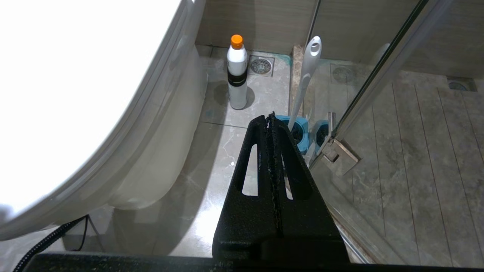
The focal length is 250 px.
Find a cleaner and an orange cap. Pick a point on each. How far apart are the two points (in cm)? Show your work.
Cleaner: at (237, 61), depth ≈ 65.4 cm
Orange cap: at (237, 40), depth ≈ 62.9 cm
Difference across the image ≈ 4.6 cm
Depth difference = 65.4 − 62.9 = 2.5 cm
Distance = √(difference across the image² + depth difference²) = √(4.6² + 2.5²) = 5.2 cm
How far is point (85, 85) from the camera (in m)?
0.345
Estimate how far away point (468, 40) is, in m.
0.209
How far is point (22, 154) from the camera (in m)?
0.302
